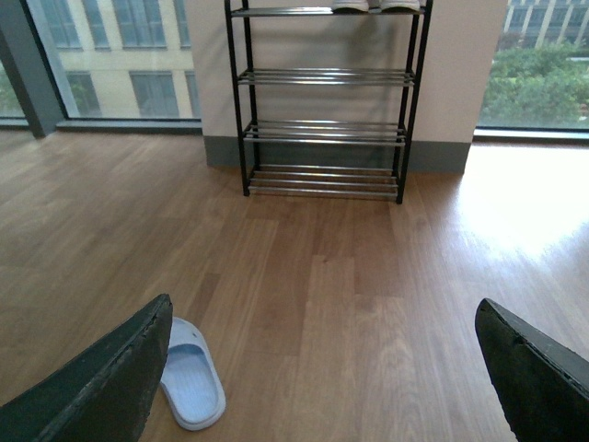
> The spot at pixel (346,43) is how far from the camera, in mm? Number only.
1138
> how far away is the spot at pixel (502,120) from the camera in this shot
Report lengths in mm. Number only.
1563
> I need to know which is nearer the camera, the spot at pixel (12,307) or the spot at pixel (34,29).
spot at pixel (12,307)
